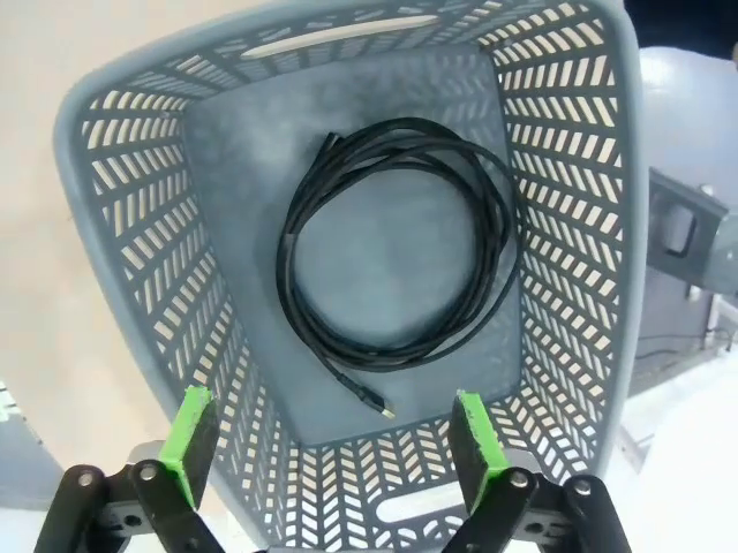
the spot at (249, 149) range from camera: 238 mm
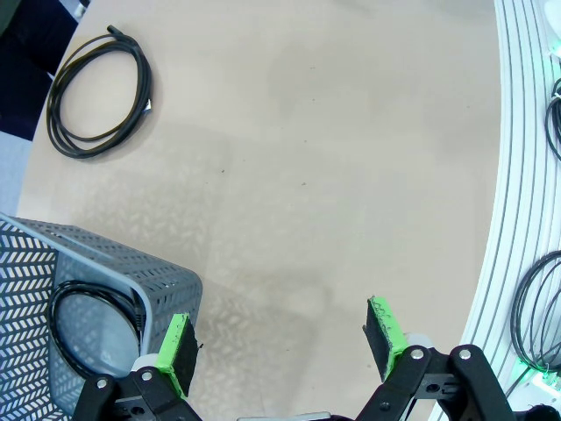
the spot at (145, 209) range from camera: 326 mm
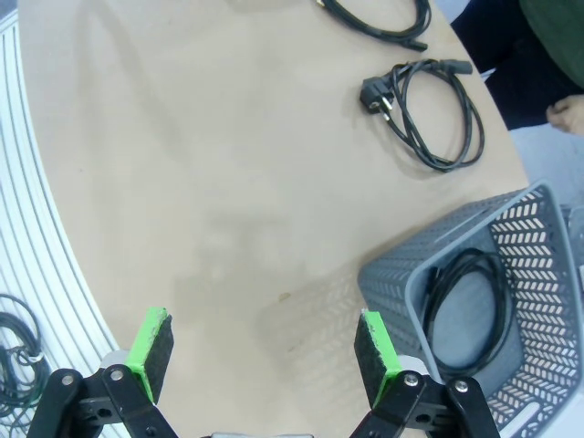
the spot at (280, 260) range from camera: 348 mm
